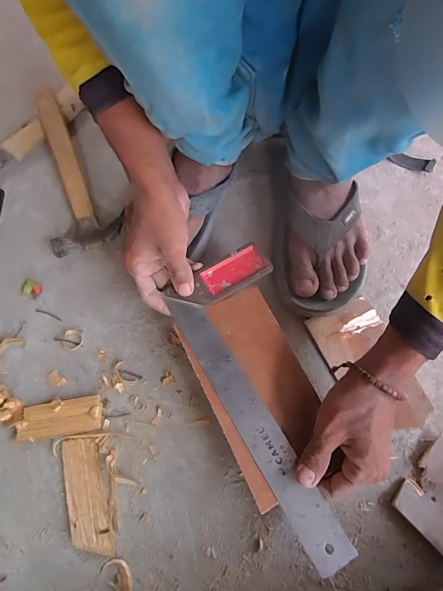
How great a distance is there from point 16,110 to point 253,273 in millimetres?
480

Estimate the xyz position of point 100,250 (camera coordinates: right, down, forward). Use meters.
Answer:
(-0.158, -0.059, 0.442)

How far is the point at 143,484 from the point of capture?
0.341m

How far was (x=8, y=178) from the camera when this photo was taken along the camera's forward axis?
475 millimetres

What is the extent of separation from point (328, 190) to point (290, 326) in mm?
168

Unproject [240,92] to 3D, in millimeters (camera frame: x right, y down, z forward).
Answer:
(18, -192, 320)

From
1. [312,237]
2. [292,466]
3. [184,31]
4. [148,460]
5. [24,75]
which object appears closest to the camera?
[184,31]

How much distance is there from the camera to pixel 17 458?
13.67 inches

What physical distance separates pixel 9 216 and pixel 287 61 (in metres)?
0.391

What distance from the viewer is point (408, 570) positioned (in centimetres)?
31.6

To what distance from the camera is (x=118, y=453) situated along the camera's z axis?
35.0 cm

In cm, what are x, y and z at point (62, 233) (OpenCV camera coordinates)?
(-21.1, -8.3, 44.9)

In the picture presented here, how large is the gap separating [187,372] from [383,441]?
205 mm

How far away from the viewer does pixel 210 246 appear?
0.443m

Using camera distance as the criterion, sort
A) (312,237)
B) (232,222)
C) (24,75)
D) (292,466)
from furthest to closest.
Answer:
1. (24,75)
2. (232,222)
3. (312,237)
4. (292,466)

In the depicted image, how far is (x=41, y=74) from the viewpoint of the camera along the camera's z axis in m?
0.561

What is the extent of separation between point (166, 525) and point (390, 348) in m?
0.270

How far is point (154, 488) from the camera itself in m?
0.340

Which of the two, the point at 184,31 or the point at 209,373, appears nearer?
the point at 184,31

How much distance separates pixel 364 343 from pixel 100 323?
314 millimetres

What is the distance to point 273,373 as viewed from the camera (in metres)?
0.346

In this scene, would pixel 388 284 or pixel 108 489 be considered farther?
pixel 388 284

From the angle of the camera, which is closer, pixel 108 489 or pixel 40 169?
pixel 108 489
